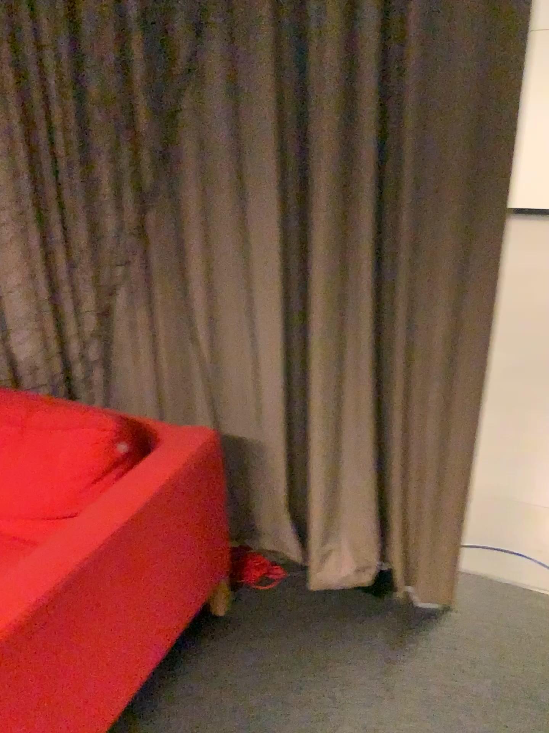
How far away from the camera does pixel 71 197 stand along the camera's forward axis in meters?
1.78

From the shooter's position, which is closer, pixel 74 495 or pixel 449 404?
pixel 74 495

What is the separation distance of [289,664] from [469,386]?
927mm

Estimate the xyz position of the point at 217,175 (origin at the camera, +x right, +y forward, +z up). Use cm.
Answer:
(-15, 165, 50)

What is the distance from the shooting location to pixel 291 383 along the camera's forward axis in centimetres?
186

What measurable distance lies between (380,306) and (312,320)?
0.64 feet

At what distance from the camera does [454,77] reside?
4.39 ft

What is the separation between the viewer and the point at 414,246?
151 centimetres

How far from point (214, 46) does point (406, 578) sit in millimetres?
1611

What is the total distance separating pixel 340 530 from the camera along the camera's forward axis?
1.91m

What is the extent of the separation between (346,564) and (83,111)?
1557 mm

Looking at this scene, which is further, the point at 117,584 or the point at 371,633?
the point at 371,633

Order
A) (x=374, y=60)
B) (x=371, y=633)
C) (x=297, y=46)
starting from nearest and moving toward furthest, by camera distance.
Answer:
(x=374, y=60) → (x=297, y=46) → (x=371, y=633)

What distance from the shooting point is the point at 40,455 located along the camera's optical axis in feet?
5.23

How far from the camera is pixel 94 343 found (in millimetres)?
1924

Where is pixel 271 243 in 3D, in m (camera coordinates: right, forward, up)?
(0.00, 1.65, 0.31)

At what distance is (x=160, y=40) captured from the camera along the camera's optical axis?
1.54 meters

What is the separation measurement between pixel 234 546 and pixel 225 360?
69 cm

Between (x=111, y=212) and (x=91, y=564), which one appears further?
(x=111, y=212)

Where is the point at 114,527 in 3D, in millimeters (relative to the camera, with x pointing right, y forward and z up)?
(-350, 1338, -370)

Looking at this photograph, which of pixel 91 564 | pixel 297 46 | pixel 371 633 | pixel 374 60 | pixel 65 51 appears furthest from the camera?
pixel 371 633

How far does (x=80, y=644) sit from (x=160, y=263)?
1009 mm

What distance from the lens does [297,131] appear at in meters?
1.60
